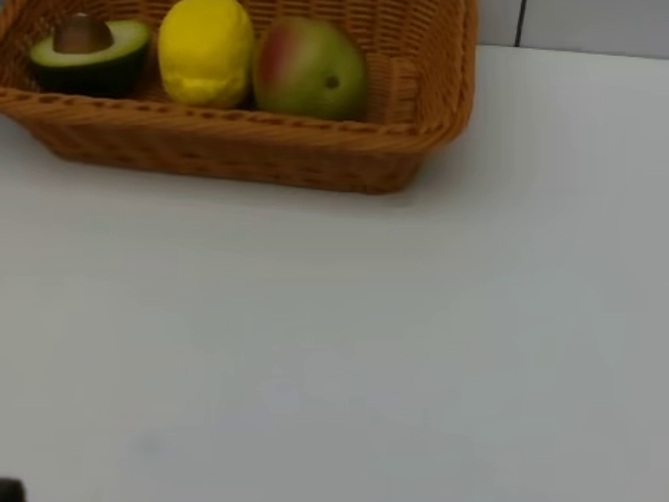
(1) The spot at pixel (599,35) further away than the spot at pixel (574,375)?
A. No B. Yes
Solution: B.
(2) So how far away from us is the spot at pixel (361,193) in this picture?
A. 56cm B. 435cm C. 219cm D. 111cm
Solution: A.
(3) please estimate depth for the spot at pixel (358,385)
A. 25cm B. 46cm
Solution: B.
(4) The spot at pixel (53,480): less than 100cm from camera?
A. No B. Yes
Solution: B.
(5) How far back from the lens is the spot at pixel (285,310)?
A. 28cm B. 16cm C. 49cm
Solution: C.
